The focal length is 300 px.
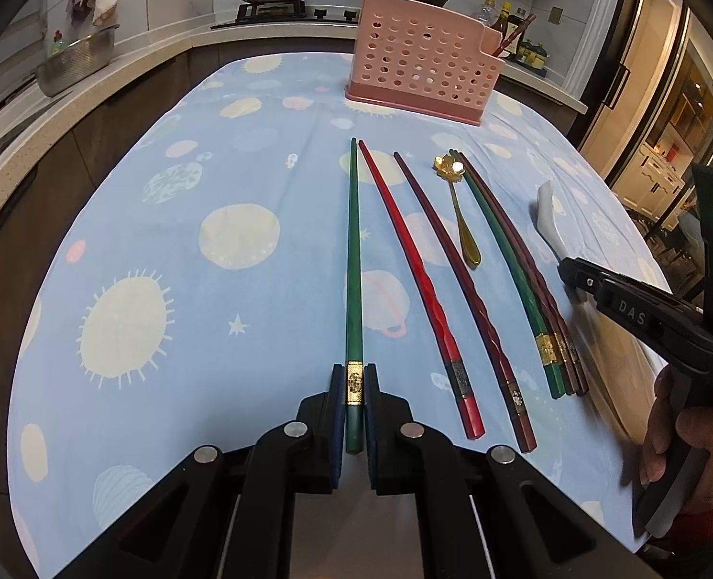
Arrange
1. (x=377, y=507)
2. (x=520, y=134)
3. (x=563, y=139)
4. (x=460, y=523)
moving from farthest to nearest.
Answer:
(x=563, y=139) > (x=520, y=134) > (x=377, y=507) > (x=460, y=523)

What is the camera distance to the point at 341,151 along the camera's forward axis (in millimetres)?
225

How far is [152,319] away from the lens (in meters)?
0.124

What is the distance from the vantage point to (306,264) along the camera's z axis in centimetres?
15.6

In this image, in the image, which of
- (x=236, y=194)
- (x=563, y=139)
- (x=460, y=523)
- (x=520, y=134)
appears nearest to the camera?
(x=460, y=523)

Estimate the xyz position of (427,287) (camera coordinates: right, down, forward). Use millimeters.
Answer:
(39, -1, 158)

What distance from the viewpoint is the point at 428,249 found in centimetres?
17.6

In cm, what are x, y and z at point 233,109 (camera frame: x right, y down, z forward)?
(-13.4, -19.8, 25.8)

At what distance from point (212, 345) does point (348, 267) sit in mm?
82

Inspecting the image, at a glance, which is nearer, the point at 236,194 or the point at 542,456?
the point at 542,456

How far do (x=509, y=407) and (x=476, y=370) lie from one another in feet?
0.089

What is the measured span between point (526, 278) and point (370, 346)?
0.120 meters

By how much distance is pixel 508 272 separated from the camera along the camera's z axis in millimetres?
178

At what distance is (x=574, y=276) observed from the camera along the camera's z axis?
0.174 meters

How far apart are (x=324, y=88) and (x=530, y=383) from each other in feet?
1.267

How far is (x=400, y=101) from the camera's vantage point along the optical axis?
1.005 feet

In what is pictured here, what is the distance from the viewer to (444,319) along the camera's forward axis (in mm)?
147

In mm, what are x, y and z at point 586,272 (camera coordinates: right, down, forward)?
(161, -13, 160)

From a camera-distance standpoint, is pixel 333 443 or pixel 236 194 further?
pixel 236 194

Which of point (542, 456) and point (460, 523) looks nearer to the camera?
point (460, 523)

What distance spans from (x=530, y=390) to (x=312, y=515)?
0.408ft

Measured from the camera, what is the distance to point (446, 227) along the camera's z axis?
0.191m

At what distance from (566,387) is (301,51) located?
2.936 ft
